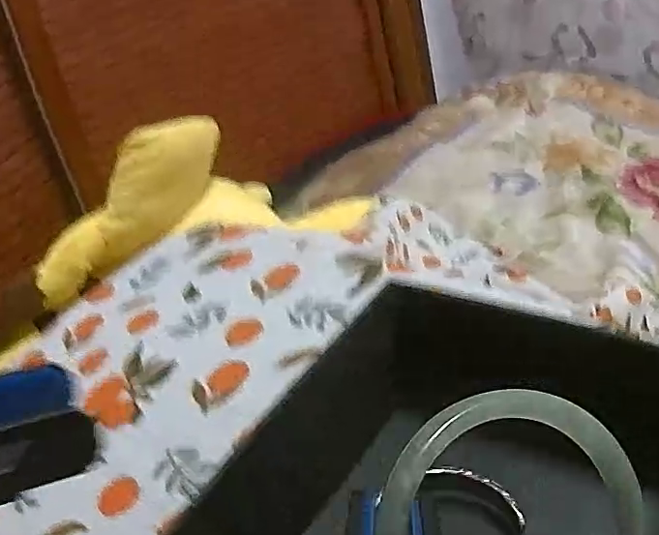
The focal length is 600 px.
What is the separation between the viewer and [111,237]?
56.1 cm

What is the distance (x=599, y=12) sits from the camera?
1706 millimetres

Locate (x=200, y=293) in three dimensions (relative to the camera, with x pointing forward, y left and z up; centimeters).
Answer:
(35.5, 7.8, -1.4)

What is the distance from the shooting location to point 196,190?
0.617m

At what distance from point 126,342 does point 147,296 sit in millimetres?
46

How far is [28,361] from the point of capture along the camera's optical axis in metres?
0.346

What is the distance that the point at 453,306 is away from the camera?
0.653ft

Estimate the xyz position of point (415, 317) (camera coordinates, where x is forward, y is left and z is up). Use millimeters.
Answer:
(212, -31, -18)

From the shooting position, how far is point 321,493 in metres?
0.197

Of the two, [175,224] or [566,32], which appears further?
[566,32]

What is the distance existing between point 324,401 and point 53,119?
2.385 feet

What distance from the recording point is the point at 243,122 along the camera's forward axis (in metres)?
1.013

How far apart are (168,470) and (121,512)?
0.093 ft

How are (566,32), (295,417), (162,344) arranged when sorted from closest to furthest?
(295,417) → (162,344) → (566,32)

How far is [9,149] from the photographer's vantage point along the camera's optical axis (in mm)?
752

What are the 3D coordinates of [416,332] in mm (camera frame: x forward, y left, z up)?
(214, -32, -23)

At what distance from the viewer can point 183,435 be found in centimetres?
25.8

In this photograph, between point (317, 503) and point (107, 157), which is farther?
point (107, 157)

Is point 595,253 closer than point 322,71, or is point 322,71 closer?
point 595,253

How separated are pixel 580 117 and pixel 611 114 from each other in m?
0.078

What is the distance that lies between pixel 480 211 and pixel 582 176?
22.2 cm

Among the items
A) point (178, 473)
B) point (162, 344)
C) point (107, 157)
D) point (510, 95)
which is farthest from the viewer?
point (510, 95)
